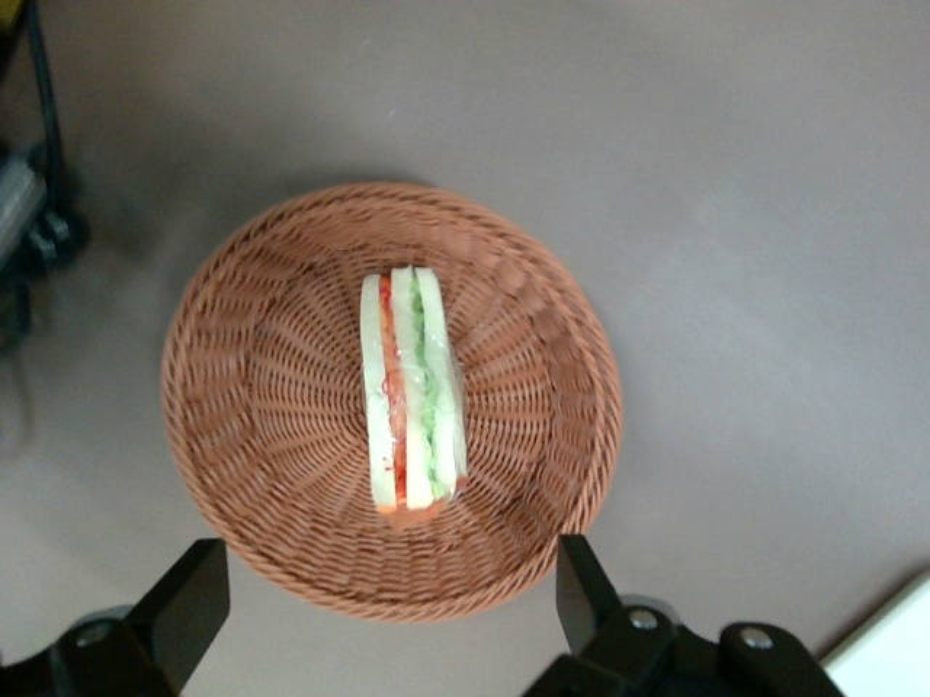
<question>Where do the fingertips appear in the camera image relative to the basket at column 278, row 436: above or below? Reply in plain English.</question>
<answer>In the camera image, the fingertips are below the basket at column 278, row 436.</answer>
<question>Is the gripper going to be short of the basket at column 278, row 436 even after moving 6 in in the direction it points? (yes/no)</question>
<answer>Yes</answer>
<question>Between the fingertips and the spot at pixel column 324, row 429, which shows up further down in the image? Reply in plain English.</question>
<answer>In the image, the fingertips appear further down.</answer>
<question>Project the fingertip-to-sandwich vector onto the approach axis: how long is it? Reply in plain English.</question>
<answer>Looking down the gripper's axis, the fingertips are behind the sandwich by 6.4 in.</answer>
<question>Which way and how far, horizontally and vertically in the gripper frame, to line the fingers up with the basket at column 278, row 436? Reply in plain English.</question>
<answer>The sideways and vertical offset from the gripper's axis to the basket at column 278, row 436 is 4.9 in left and 1.8 in down.</answer>
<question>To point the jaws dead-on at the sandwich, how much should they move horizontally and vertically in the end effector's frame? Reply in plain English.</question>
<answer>For a straight-on approach to the sandwich, shift the end effector 0.7 in left and 0.2 in up.</answer>
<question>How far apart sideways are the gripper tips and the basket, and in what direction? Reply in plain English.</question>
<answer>The side offset from the fingertips to the basket works out to 4.9 in left.</answer>
